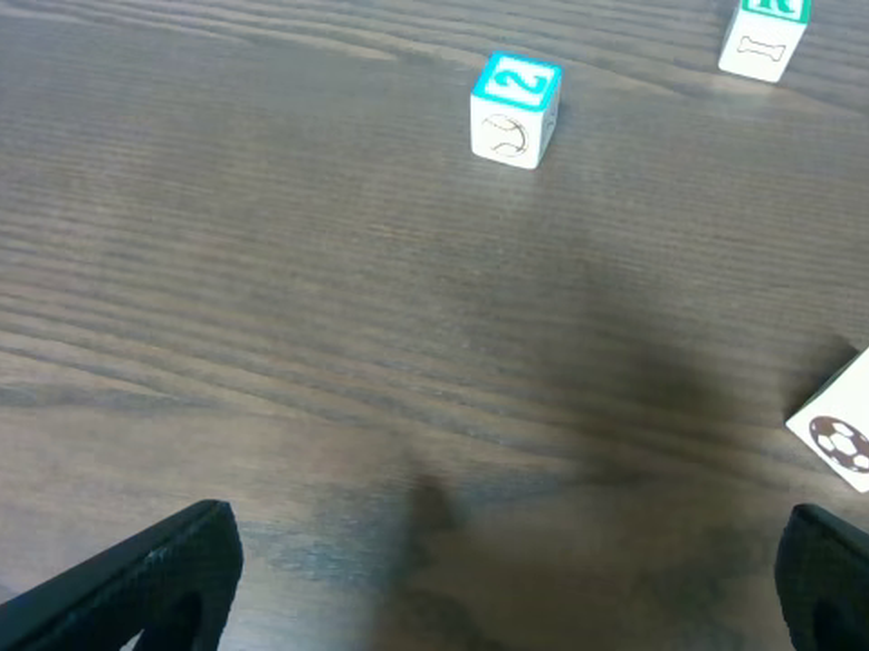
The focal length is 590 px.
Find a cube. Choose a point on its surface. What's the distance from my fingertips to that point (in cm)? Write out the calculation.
Where the fingertips would meet: pixel (499, 534), depth ≈ 9.5 cm
Cube: pixel (518, 87), depth ≈ 22.5 cm
Ahead = object depth - fingertip depth = 22.5 - 9.5 = 13.0 cm
Right of the fingertips ≈ 0.6 cm
Down from the fingertips ≈ -12.5 cm
Straight-line distance = √(ahead² + right² + down²) = √(13.0² + 0.6² + (-12.5)²) = 18.0 cm
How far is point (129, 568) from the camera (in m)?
0.07
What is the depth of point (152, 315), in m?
0.21
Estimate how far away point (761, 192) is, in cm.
24.4
